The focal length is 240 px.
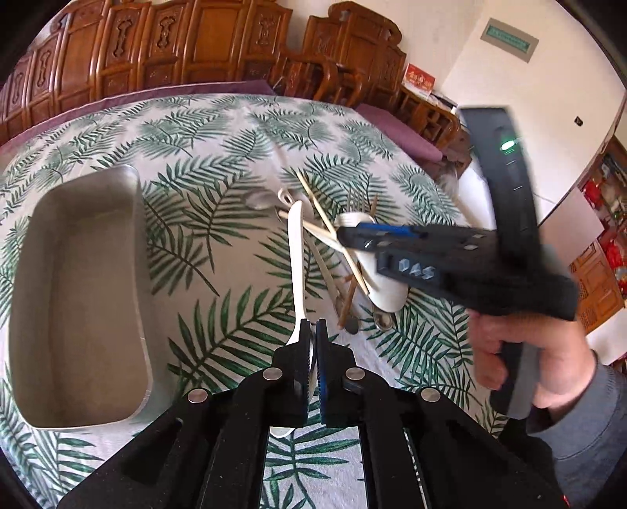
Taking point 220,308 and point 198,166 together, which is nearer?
point 220,308

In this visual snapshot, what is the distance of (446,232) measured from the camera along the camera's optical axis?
168mm

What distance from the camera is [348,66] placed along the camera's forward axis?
2.088 ft

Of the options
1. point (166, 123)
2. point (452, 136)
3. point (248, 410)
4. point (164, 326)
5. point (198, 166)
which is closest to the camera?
point (248, 410)

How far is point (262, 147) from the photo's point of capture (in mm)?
327

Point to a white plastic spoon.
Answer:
(296, 254)

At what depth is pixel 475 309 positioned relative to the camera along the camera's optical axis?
97 mm

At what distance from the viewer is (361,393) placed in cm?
7.1

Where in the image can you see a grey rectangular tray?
(78, 293)

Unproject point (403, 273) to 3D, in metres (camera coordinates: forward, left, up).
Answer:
(0.116, -0.046, -0.004)

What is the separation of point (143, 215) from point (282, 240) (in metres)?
0.140

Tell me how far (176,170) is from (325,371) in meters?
0.287

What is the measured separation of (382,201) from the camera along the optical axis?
33.7 cm

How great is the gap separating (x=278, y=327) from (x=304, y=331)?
3.15 inches

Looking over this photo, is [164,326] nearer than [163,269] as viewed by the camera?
Yes

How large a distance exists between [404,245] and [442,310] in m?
0.172

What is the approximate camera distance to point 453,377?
200 mm

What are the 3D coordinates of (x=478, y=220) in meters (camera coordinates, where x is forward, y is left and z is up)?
(1.488, -1.245, 0.347)

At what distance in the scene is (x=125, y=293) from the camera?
15.1cm
